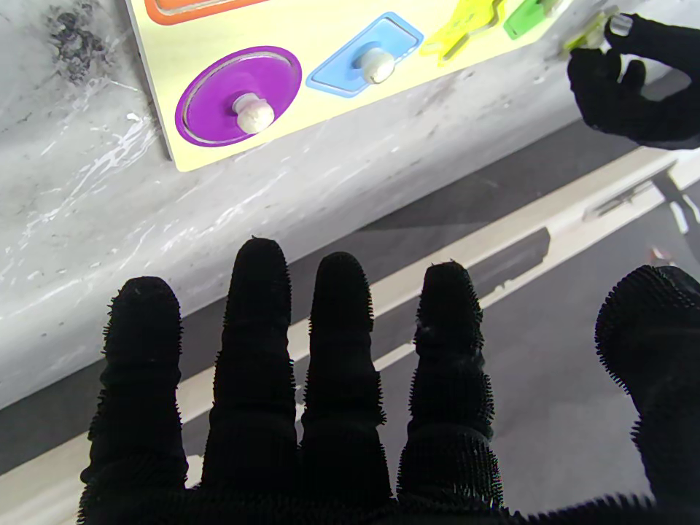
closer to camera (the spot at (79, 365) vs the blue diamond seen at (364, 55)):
the blue diamond seen at (364, 55)
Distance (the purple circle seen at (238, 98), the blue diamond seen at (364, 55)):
54 millimeters
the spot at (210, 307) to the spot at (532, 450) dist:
468 millimeters
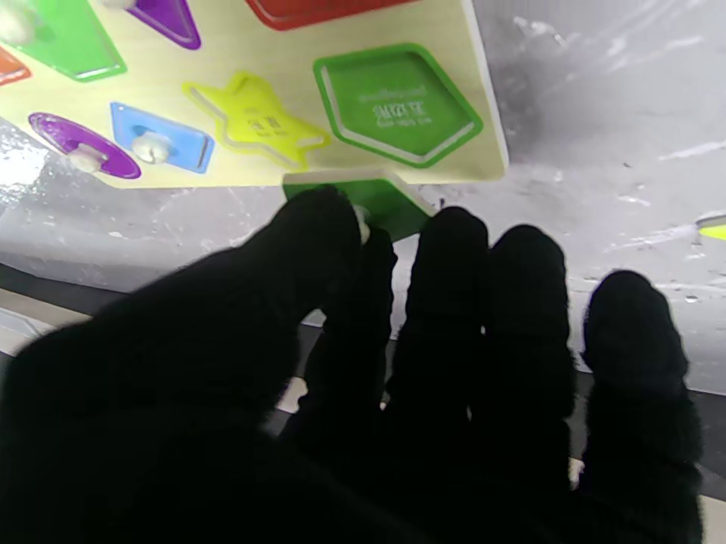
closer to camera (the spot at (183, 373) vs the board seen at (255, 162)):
the spot at (183, 373)
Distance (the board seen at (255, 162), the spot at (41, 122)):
109 millimeters
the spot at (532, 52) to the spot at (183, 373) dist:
104 millimeters
